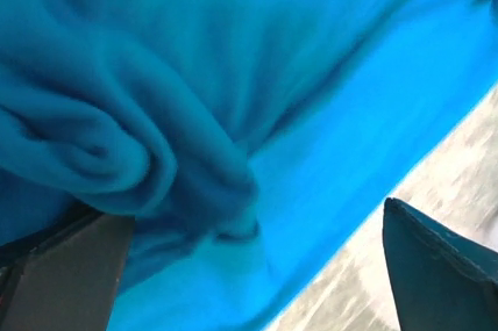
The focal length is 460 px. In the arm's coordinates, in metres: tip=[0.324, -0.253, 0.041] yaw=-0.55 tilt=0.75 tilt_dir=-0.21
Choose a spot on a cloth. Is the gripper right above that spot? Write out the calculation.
Cloth: pixel (221, 58)
Going straight down, the gripper lands at: (242, 195)
Gap right in the image ≈ 0.006 m (as if seen from straight overhead; perspective puts the point's pixel left of the landing spot)
Gap up in the image ≈ 0.042 m
Image right, in the arm's axes = (cos(yaw), sin(yaw)) = (cos(-0.55), sin(-0.55)) = (0.853, -0.523)
Image up, in the arm's axes = (-sin(yaw), cos(yaw)) = (0.523, 0.853)
Move = gap right × image right + gap up × image up = 0.006 × (0.853, -0.523) + 0.042 × (0.523, 0.853) = (0.027, 0.033) m
Goal = tip + move = (0.324, -0.253) + (0.027, 0.033) = (0.351, -0.220) m
Distance to move = √(0.027² + 0.033²) = 0.043 m
Lined up (within 0.02 m)? 0.043 ≥ 0.02, so no
